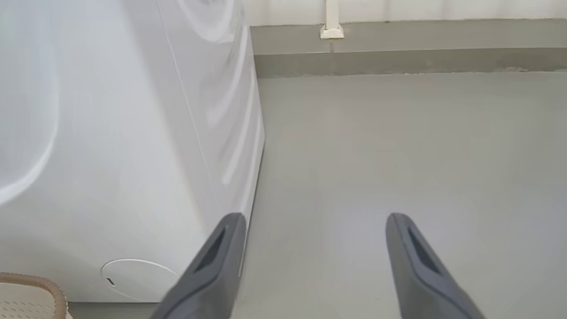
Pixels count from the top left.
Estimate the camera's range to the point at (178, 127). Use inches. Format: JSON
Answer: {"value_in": 13.1}
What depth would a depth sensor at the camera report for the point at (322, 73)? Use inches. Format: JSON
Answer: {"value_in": 40.0}
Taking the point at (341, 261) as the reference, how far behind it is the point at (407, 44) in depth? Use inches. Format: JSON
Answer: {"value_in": 17.1}
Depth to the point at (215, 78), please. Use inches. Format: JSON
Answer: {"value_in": 17.3}
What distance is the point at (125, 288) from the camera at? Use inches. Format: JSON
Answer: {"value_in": 19.4}
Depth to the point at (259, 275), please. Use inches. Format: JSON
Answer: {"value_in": 21.6}
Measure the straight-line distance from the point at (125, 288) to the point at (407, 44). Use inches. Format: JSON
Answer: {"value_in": 35.5}
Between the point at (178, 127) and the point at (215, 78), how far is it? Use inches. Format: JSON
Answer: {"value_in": 5.1}
